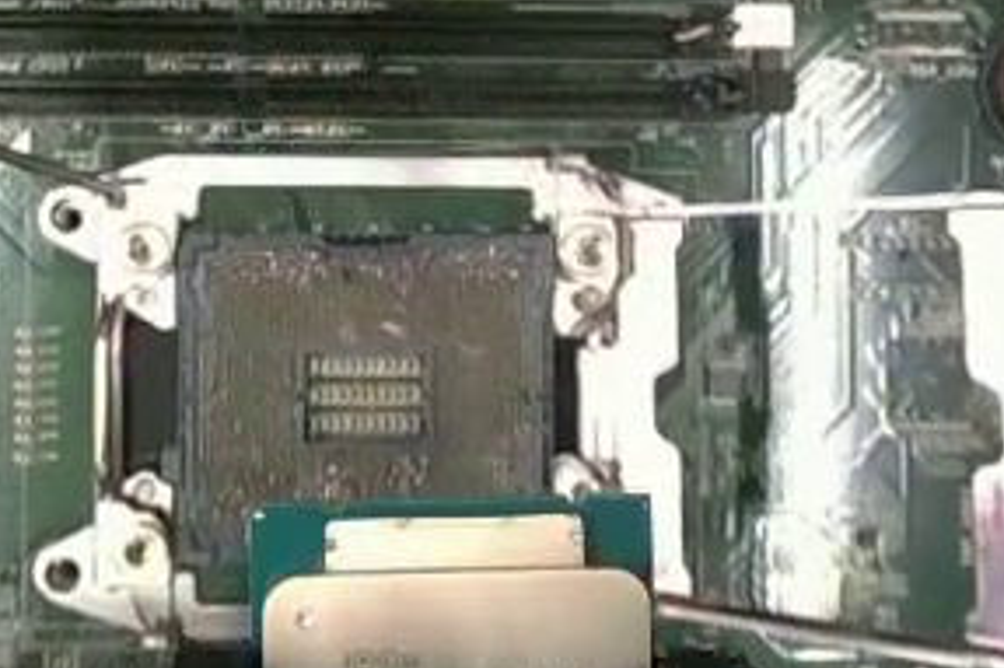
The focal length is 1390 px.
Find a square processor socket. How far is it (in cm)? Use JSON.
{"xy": [351, 372], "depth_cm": 21.9}
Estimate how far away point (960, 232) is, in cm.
22.8
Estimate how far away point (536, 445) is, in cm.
21.8
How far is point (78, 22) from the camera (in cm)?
22.1
